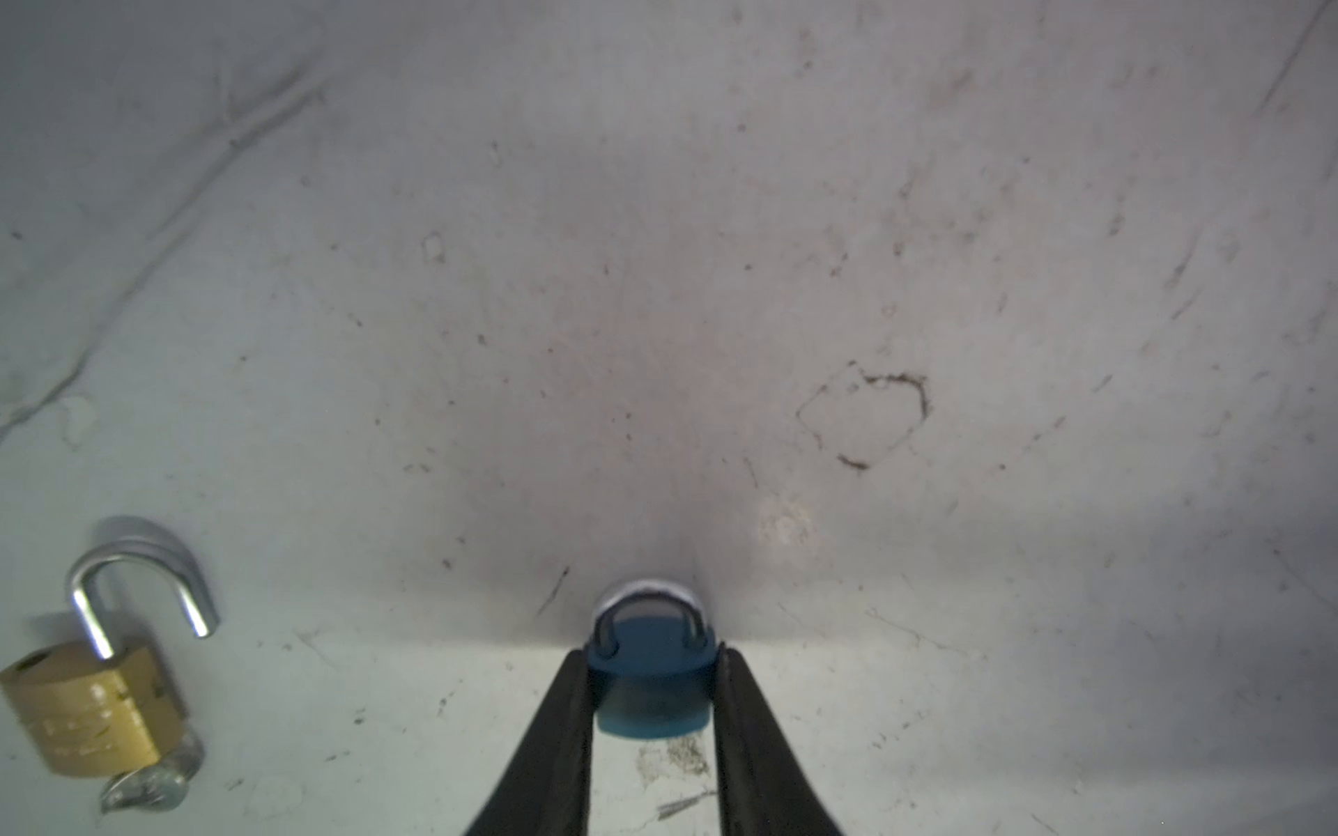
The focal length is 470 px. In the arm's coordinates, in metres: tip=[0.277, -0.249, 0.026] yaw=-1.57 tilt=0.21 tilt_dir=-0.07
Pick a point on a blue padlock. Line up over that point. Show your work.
Blue padlock: pixel (649, 641)
Spot straight below the gripper: (653, 684)
Offset right in the picture: about -0.001 m
Offset up in the picture: about 0.010 m
Picture right, in the arm's axes = (cos(yaw), sin(yaw)) = (cos(-1.57), sin(-1.57)) = (0.001, -1.000)
Picture up, in the arm's axes = (-sin(yaw), cos(yaw)) = (1.000, 0.001)
Move = offset right * picture right + offset up * picture up = -0.001 * (0.001, -1.000) + 0.010 * (1.000, 0.001) = (0.010, 0.001) m
New position = tip + move = (0.277, -0.249) + (0.010, 0.001) = (0.287, -0.248) m
Length of the move = sqrt(0.010^2 + 0.001^2) = 0.010 m
Lined up already (within 0.02 m)? 0.010 < 0.02, so yes
